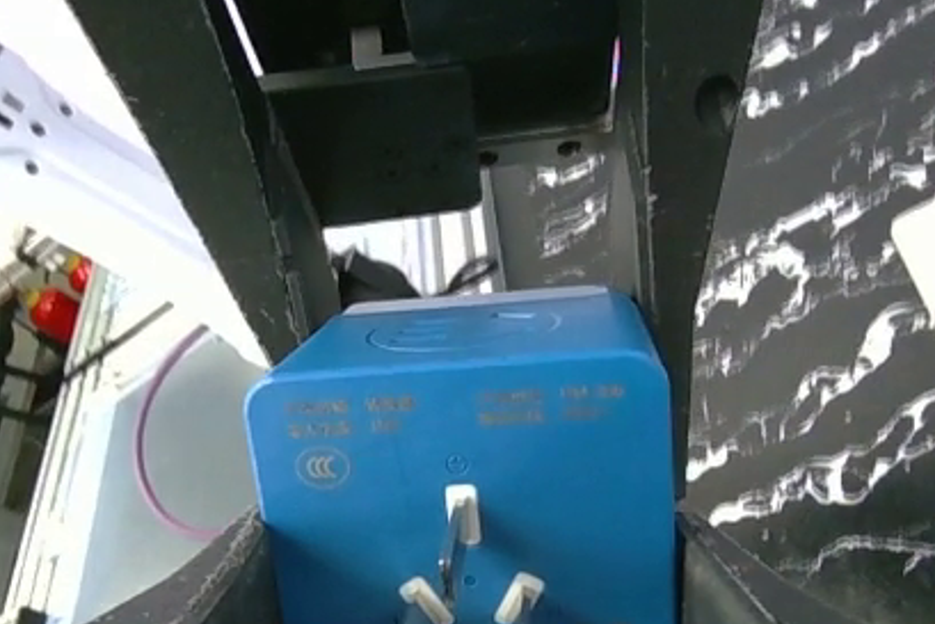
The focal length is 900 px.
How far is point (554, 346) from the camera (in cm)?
12.9
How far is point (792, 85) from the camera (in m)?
0.568
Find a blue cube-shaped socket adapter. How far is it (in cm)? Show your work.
Position in the image: (462, 453)
Edge pixels: (265, 520), (674, 505)
Apparent span = √((674 − 265)² + (520 − 505)²) = 409 px
Actual span ≈ 5.9 cm
Distance from the camera = focal length × actual span ÷ apparent span = 900 × 5.9 ÷ 409 = 13.0 cm
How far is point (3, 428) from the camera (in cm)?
243.4
